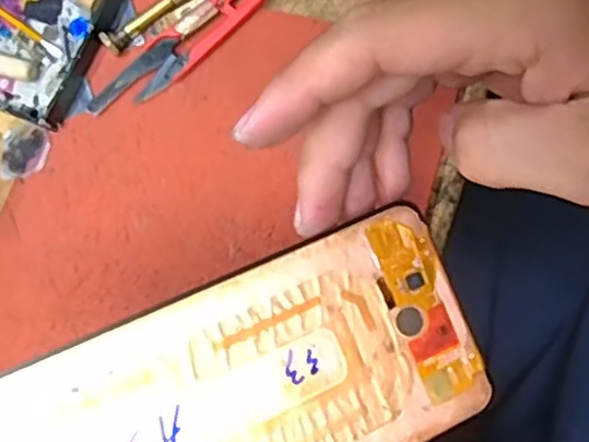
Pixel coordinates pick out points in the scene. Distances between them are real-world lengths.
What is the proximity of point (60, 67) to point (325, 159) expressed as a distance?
212mm

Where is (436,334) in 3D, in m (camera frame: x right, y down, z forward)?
(0.044, 0.035, 0.225)

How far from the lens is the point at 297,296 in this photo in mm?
216

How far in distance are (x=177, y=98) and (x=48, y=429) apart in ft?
0.653

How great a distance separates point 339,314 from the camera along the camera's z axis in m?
0.219

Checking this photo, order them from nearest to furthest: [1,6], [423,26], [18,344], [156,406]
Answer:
[423,26]
[156,406]
[18,344]
[1,6]

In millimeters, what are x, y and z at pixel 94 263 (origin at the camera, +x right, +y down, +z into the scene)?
(-96, 20, 349)

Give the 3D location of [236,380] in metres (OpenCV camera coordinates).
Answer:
(-0.017, 0.045, 0.211)

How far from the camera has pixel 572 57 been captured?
180 mm

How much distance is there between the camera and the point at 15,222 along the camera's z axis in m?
0.356

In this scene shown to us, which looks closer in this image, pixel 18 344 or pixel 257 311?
pixel 257 311

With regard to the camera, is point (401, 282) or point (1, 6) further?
point (1, 6)

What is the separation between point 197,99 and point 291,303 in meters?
0.172

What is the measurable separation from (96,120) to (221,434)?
204mm

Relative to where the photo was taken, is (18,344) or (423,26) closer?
(423,26)

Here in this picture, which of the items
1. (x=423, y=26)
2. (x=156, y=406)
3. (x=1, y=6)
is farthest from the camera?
(x=1, y=6)

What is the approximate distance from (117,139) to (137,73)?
0.114 ft

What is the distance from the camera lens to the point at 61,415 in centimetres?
19.8

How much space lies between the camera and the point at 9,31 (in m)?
0.383

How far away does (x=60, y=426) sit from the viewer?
0.650ft

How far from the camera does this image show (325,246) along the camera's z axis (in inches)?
8.67

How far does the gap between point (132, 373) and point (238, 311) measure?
0.034 m

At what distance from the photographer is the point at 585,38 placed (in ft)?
0.586
